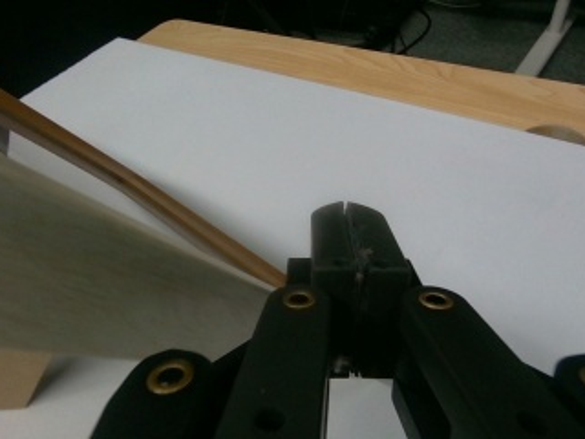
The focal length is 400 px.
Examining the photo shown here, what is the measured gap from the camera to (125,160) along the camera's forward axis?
1.205 feet

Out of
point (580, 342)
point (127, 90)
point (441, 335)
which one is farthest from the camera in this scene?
point (127, 90)

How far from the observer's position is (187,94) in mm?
418

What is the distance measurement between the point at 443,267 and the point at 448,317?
0.177m

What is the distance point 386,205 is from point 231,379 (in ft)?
0.723

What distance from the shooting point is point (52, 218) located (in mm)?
68

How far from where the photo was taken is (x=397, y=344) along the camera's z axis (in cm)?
8.1

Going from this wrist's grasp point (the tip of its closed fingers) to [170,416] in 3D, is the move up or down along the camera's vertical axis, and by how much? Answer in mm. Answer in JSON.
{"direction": "down", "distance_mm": 19}

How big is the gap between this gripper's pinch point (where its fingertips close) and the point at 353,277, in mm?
33

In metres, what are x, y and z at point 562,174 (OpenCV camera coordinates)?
(0.179, -0.030, 0.257)

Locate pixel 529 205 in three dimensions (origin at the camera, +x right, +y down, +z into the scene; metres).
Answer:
(0.151, -0.009, 0.247)

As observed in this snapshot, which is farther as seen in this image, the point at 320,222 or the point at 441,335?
the point at 320,222

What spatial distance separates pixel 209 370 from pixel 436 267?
19.9 cm

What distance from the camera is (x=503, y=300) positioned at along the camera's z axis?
21.2 centimetres

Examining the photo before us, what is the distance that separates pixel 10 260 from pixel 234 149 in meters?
0.286

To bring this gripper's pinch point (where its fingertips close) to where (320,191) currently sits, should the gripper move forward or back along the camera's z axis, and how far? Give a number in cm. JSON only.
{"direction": "forward", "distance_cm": 18.0}

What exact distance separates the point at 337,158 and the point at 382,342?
0.787 ft

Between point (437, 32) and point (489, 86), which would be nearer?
point (489, 86)

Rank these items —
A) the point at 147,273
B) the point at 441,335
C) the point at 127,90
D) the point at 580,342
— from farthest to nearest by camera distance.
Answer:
the point at 127,90 > the point at 580,342 > the point at 147,273 > the point at 441,335

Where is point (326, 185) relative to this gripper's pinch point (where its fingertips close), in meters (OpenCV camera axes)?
(0.013, -0.031, 0.182)

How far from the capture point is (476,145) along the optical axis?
290mm

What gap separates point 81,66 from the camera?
518 mm

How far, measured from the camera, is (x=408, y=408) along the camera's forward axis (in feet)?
0.238

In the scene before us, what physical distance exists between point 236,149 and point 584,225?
0.844ft

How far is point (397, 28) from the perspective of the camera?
151.5cm

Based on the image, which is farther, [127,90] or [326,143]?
[127,90]

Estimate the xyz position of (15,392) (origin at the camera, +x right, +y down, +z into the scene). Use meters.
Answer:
(-0.154, 0.096, 0.224)
